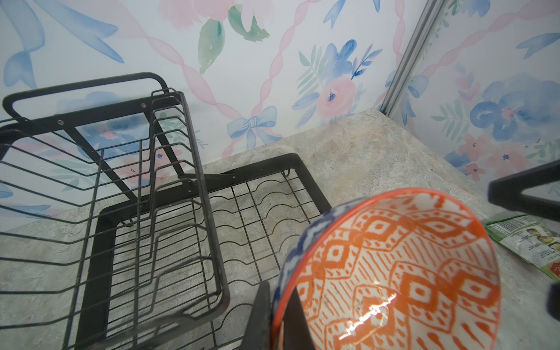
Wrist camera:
foreground pick, point (206, 197) vs point (55, 116): Point (206, 197).
foreground pick, point (428, 139) vs point (502, 142): Point (502, 142).
foreground pick, point (217, 278) vs point (444, 94): Point (217, 278).
point-to-point distance point (104, 311)–point (502, 142): 88.9 cm.
